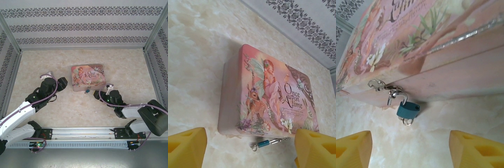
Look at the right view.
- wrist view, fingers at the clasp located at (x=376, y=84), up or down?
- up
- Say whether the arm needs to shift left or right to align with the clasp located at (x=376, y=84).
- left
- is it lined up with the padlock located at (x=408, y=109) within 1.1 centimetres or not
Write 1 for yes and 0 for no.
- 0
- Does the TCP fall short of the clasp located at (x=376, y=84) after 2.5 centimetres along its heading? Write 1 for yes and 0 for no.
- 1
